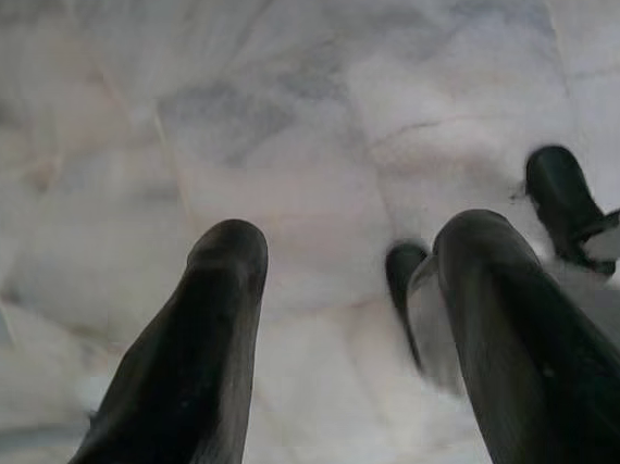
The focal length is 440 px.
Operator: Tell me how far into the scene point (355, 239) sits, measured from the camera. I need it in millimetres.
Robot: Approximately 603 millimetres
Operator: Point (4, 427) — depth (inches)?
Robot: Approximately 29.1 inches
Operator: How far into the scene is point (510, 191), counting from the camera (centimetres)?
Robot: Approximately 57.6 centimetres
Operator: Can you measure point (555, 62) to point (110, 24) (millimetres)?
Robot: Approximately 601 millimetres
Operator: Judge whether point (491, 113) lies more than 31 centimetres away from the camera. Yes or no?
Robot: Yes
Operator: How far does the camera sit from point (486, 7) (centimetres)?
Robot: Approximately 55.1 centimetres
